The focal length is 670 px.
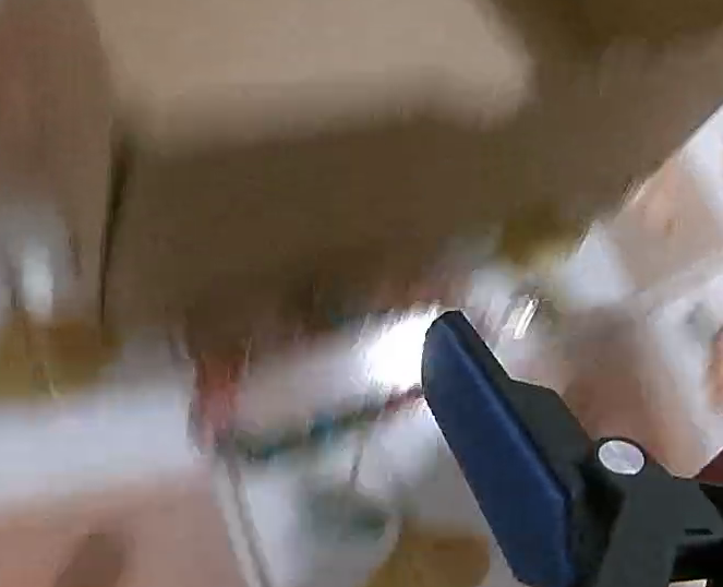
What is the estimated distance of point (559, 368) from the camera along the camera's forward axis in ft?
0.83

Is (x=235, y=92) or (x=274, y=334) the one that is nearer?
(x=274, y=334)

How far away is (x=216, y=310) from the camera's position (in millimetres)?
205

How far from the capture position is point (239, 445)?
0.20m

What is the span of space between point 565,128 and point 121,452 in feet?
0.51

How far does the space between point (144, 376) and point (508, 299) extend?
13.8 centimetres

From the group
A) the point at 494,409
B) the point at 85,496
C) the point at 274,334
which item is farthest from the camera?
the point at 274,334

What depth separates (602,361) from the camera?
263 mm

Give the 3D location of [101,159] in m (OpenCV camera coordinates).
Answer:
(-0.048, -0.025, 0.116)

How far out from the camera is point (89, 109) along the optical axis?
11.9cm

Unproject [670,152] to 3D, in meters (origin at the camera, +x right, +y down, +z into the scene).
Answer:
(0.141, -0.054, 0.274)

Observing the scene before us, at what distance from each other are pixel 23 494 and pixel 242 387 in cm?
7.3

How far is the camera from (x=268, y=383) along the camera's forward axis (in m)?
0.21

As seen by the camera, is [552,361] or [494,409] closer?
[494,409]

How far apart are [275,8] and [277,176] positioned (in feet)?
0.56

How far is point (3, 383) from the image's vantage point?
0.17 metres

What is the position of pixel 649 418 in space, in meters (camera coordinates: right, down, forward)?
(0.123, 0.056, 0.262)

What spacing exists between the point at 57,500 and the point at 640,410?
0.22 meters

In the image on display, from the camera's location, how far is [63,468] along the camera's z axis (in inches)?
6.82

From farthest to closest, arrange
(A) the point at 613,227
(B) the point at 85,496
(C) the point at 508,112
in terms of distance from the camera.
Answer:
(A) the point at 613,227, (B) the point at 85,496, (C) the point at 508,112

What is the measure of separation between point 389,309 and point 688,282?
166mm

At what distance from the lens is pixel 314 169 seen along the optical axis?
13.5 cm
